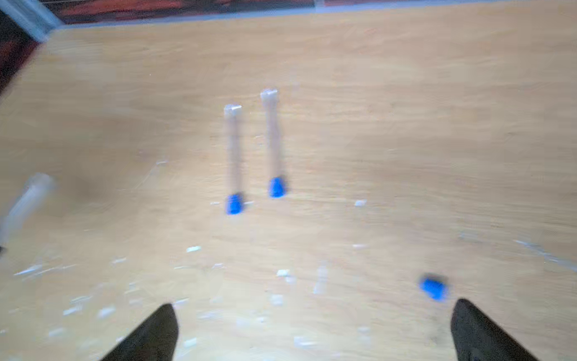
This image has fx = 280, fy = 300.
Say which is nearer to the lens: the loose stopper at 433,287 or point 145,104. loose stopper at 433,287
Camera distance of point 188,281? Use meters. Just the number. 0.346
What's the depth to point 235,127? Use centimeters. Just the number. 41.3
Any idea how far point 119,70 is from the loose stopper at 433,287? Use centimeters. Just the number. 61.7
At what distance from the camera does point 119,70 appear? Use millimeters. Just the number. 553
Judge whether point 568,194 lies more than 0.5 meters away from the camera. Nope.
